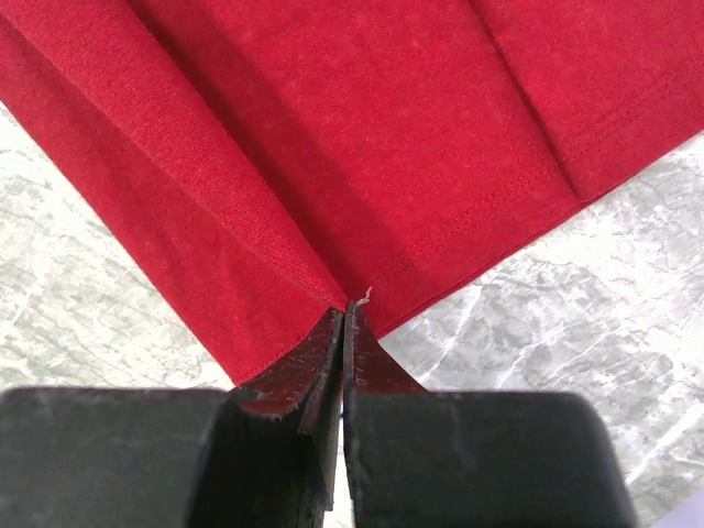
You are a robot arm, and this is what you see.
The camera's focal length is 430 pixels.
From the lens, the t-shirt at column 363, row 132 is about 17.0 cm away.
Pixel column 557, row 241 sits 18.6 cm from the camera.
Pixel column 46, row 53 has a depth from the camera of 14.9 cm.
